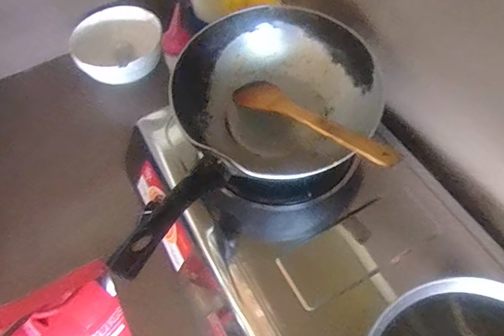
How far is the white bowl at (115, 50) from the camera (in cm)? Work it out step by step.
Endpoints: (68, 45), (161, 45)
Actual span ≈ 18.9 cm
Span in the image = 161 − 68 = 93 px
Focal length ≈ 430 px
Depth = focal length × actual span / span in the image = 430 × 18.9 / 93 = 87.4 cm
